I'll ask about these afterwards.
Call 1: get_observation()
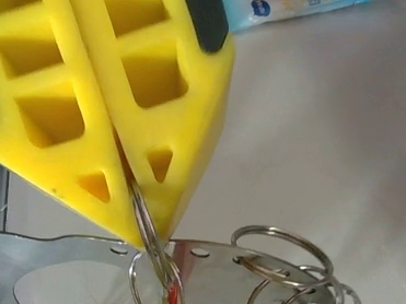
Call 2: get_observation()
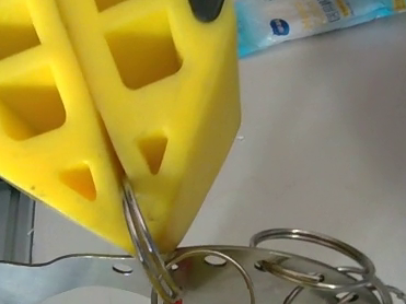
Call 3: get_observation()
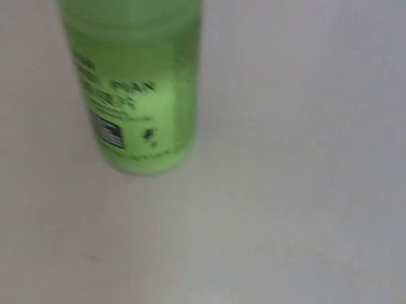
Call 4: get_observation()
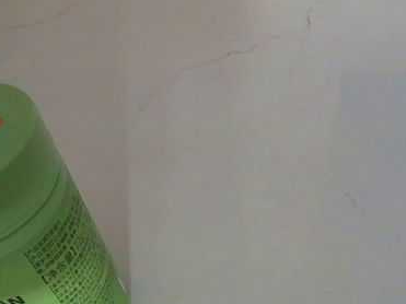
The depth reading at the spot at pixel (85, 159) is 25 cm.
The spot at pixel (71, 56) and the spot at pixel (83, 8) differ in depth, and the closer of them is the spot at pixel (71, 56).
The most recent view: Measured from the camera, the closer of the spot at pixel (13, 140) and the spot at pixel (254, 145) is the spot at pixel (13, 140).
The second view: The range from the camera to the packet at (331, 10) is 41 cm.
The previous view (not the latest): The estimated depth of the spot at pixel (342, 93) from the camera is 23 cm.
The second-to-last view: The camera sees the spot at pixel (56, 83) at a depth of 23 cm.
